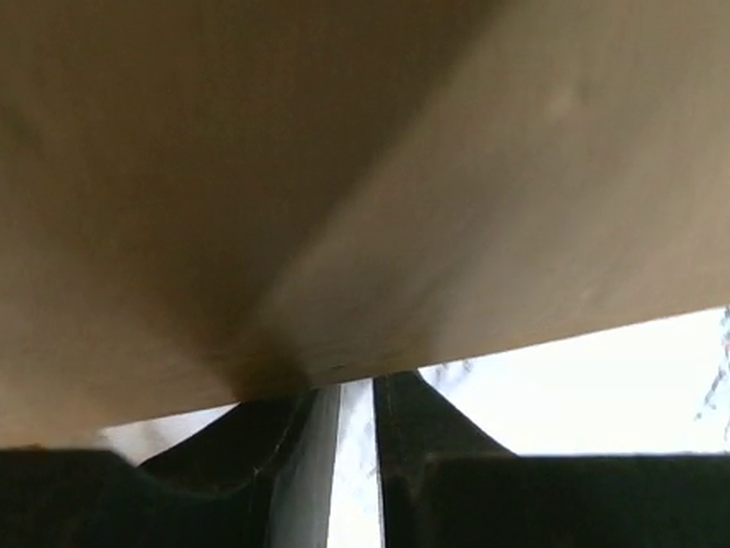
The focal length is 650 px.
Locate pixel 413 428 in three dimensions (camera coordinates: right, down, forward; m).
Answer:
(0.007, 0.021, 0.087)

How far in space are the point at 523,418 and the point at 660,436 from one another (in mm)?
44

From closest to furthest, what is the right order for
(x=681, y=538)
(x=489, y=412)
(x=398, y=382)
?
(x=681, y=538) → (x=398, y=382) → (x=489, y=412)

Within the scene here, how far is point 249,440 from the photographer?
3.27 inches

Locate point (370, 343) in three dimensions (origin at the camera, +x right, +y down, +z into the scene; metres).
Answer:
(0.001, 0.011, 0.108)

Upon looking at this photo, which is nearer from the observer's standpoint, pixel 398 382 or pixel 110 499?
pixel 110 499

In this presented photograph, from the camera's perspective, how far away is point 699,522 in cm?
3.1

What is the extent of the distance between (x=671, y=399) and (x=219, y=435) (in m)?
0.14

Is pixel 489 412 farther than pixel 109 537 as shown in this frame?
Yes

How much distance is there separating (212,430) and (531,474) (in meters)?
0.06

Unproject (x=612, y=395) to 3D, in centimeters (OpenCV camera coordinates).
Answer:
(6.7, 3.3, 17.2)

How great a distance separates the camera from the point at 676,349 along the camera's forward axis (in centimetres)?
16.8

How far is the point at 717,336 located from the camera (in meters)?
0.17

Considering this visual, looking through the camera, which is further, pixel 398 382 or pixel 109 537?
pixel 398 382

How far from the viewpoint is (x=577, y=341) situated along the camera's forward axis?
16.2 centimetres

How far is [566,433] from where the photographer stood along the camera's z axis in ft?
0.58

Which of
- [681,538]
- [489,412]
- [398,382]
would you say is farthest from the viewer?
[489,412]

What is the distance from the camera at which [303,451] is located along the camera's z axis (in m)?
0.10

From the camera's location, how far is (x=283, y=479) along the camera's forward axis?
7.9 cm

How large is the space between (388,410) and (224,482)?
3.3cm

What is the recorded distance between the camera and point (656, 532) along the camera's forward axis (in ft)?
0.10

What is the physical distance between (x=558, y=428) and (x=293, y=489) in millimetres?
109

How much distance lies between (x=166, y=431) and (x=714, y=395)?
0.15 meters
